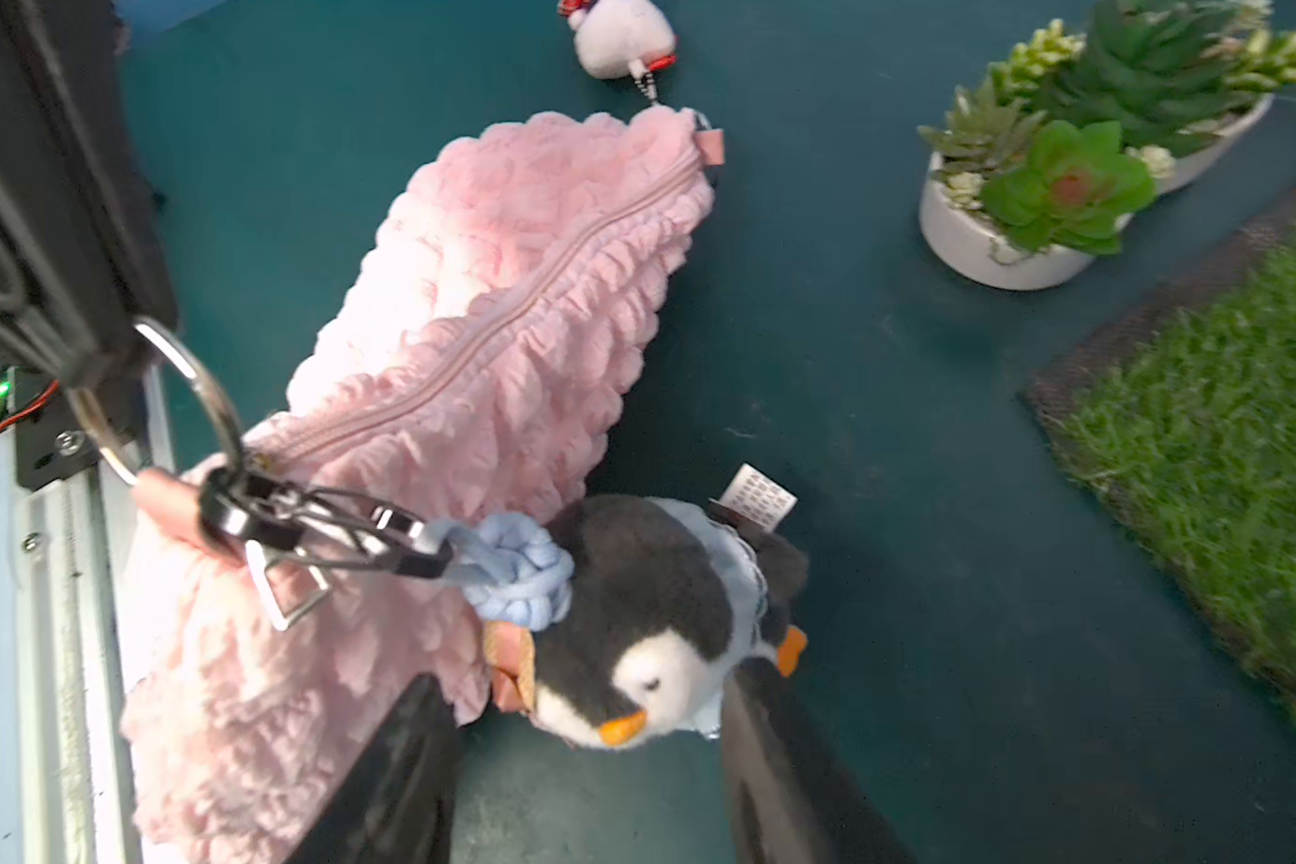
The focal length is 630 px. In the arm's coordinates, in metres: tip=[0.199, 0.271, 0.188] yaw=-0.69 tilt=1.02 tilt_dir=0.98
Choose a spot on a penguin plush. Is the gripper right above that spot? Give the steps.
Penguin plush: at (686, 583)
Spot straight below the gripper: (659, 757)
Offset right in the image ≈ 0.015 m
Offset up in the image ≈ 0.038 m
Image right, in the arm's axes = (cos(yaw), sin(yaw)) = (cos(-0.69), sin(-0.69)) = (0.771, -0.637)
Image up, in the arm's axes = (-sin(yaw), cos(yaw)) = (0.637, 0.771)
Move = offset right · image right + offset up · image up = 0.015 · (0.771, -0.637) + 0.038 · (0.637, 0.771) = (0.036, 0.020) m
New position = tip + move = (0.199, 0.271) + (0.036, 0.020) = (0.235, 0.291) m
Length of the move = √(0.036² + 0.020²) = 0.041 m
Lined up (within 0.02 m)? 0.041 ≥ 0.02, so no
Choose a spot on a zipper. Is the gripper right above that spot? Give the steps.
Zipper: at (524, 294)
Spot straight below the gripper: (659, 757)
Offset right in the image ≈ -0.036 m
Offset up in the image ≈ 0.136 m
Image right, in the arm's axes = (cos(yaw), sin(yaw)) = (cos(-0.69), sin(-0.69)) = (0.771, -0.637)
Image up, in the arm's axes = (-sin(yaw), cos(yaw)) = (0.637, 0.771)
Move = offset right · image right + offset up · image up = -0.036 · (0.771, -0.637) + 0.136 · (0.637, 0.771) = (0.059, 0.128) m
New position = tip + move = (0.199, 0.271) + (0.059, 0.128) = (0.258, 0.399) m
Length of the move = √(0.059² + 0.128²) = 0.141 m
Lined up (within 0.02 m)? 0.141 ≥ 0.02, so no
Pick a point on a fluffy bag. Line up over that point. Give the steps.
Fluffy bag: at (468, 376)
Spot straight below the gripper: (659, 757)
Offset right in the image ≈ -0.051 m
Offset up in the image ≈ 0.099 m
Image right, in the arm's axes = (cos(yaw), sin(yaw)) = (cos(-0.69), sin(-0.69)) = (0.771, -0.637)
Image up, in the arm's axes = (-sin(yaw), cos(yaw)) = (0.637, 0.771)
Move = offset right · image right + offset up · image up = -0.051 · (0.771, -0.637) + 0.099 · (0.637, 0.771) = (0.024, 0.109) m
New position = tip + move = (0.199, 0.271) + (0.024, 0.109) = (0.223, 0.380) m
Length of the move = √(0.024² + 0.109²) = 0.112 m
Lined up to begin with (within 0.02 m)? 0.112 ≥ 0.02, so no
